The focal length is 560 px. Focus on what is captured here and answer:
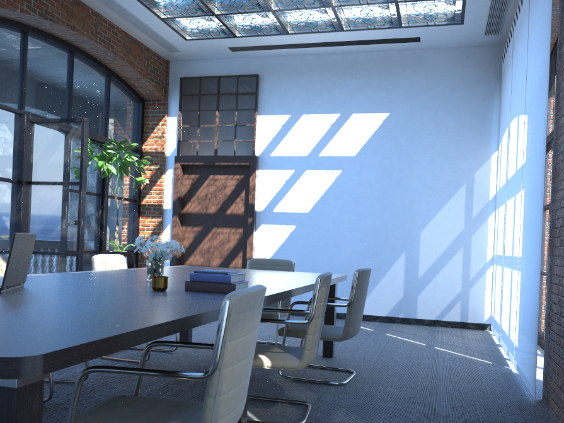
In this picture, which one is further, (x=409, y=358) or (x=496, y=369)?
(x=409, y=358)

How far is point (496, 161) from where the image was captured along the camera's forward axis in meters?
7.83

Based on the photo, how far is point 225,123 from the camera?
29.3 ft

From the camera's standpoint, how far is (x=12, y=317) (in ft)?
6.09

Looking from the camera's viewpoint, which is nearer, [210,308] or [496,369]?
[210,308]

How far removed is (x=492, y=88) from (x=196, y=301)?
6.66 m

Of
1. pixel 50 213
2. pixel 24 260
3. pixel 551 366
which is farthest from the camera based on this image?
pixel 50 213

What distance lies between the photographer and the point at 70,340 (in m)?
1.49

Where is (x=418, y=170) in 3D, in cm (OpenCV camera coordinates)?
(198, -59, 811)

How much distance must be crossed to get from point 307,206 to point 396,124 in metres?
1.78

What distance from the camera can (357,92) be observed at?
844cm

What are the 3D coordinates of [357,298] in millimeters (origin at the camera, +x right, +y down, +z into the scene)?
(595, 684, 4352)

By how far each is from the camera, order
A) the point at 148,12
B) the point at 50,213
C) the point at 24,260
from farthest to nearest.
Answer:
1. the point at 148,12
2. the point at 50,213
3. the point at 24,260

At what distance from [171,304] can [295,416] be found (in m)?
1.52

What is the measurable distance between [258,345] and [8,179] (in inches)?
170

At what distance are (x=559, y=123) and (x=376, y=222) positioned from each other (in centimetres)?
432

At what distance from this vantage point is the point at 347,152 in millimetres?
8420

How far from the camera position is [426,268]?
26.2ft

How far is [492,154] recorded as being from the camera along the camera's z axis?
785 cm

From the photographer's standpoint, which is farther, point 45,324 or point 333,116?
point 333,116

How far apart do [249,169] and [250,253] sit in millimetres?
1343

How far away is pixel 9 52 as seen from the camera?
21.7 ft

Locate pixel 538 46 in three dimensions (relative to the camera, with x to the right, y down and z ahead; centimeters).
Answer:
(213, -137, 469)
